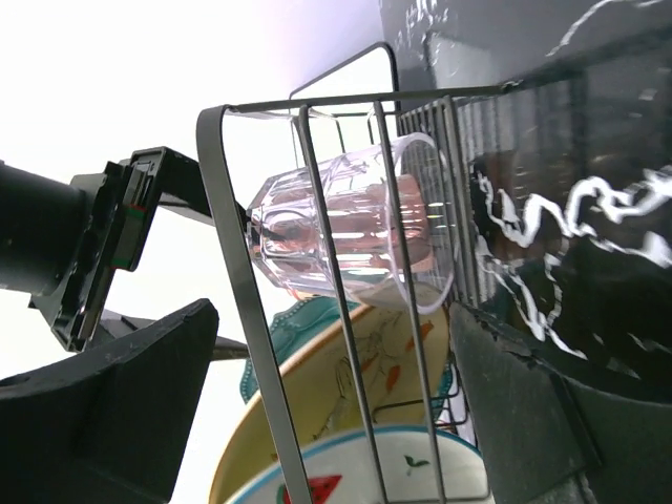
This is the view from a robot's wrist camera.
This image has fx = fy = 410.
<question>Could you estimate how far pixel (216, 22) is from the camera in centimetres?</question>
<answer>About 63.1 centimetres.</answer>
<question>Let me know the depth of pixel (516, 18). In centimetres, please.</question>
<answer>About 13.8 centimetres.</answer>
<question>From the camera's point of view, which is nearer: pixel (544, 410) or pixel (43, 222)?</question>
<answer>Pixel (544, 410).</answer>
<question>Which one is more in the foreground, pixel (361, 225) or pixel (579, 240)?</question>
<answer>Pixel (579, 240).</answer>
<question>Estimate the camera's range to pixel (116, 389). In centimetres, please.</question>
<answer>About 8.3 centimetres.</answer>
